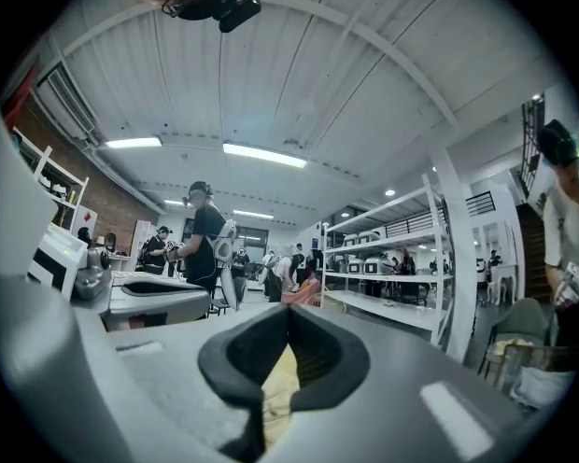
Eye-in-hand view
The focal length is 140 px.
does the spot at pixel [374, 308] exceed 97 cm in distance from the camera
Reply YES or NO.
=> YES
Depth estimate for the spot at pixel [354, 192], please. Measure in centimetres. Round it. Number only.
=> 288
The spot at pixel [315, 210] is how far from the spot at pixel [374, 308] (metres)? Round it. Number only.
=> 3.36
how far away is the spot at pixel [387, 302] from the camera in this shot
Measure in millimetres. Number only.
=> 1574
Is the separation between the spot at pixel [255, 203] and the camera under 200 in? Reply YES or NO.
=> YES
